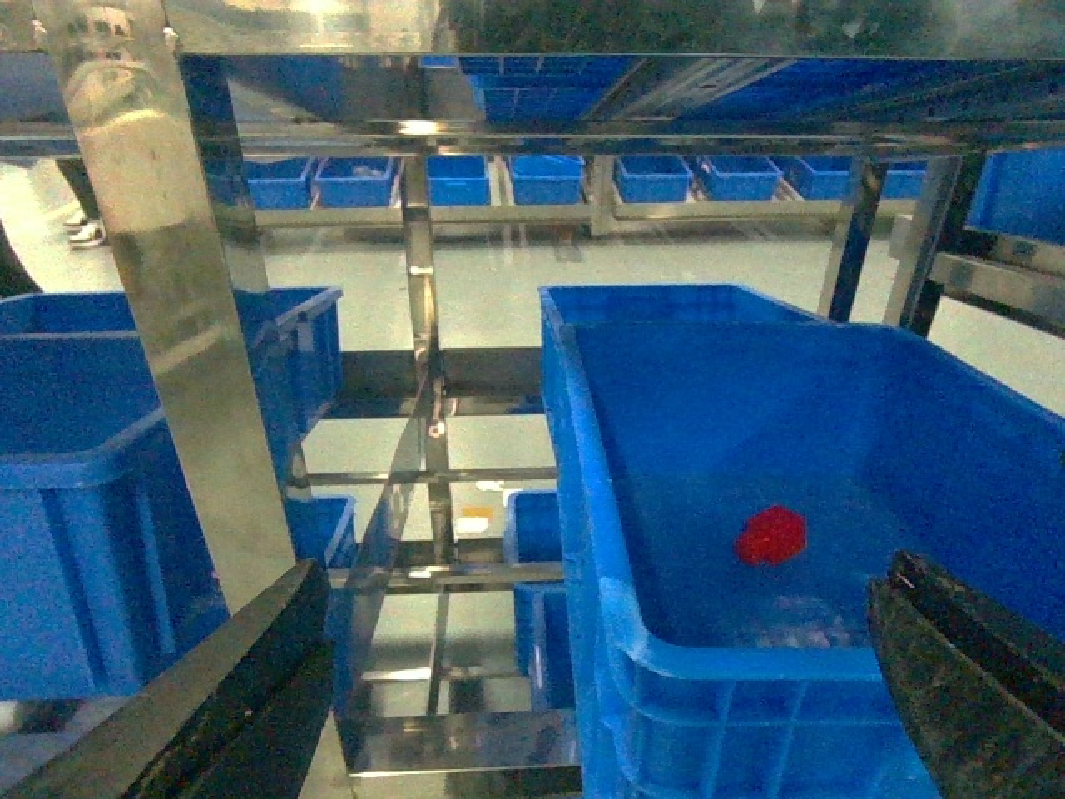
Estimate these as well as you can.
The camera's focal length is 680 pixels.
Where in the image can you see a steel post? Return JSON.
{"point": [168, 332]}
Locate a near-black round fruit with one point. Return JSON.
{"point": null}
